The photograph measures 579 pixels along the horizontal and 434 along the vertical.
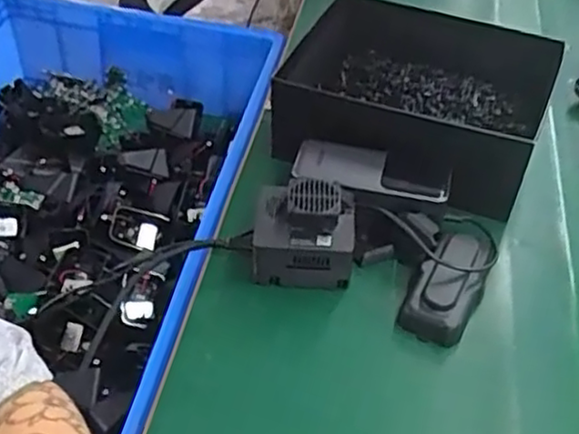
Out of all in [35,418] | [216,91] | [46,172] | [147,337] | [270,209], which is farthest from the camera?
[216,91]

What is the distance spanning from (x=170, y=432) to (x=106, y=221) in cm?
36.4

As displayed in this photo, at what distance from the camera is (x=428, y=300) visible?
503 millimetres

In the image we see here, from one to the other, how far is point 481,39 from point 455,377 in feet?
1.22

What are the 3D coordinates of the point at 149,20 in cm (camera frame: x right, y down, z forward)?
(-18.0, -25.0, 92.9)

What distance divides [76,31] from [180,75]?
0.502ft

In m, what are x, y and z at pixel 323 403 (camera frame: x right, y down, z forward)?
(0.025, 0.133, 0.470)

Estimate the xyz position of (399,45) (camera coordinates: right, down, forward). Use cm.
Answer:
(12.0, -18.0, 75.8)

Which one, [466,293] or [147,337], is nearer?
[466,293]

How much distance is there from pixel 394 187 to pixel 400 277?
0.08m

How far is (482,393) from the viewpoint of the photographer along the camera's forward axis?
468 millimetres

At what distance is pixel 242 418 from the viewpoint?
1.498 ft

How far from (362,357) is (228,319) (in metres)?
0.11

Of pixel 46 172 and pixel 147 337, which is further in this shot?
pixel 46 172

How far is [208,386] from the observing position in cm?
47.4

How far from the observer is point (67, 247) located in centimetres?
74.6

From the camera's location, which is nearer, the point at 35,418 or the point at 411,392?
the point at 35,418

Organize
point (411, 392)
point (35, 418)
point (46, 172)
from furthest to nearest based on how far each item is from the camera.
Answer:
1. point (46, 172)
2. point (411, 392)
3. point (35, 418)

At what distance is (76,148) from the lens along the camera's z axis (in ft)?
2.81

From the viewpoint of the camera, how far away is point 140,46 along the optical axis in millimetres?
952

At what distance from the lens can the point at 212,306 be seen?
1.750 ft

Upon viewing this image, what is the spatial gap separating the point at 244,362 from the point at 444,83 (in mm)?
355

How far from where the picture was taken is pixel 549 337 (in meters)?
0.52
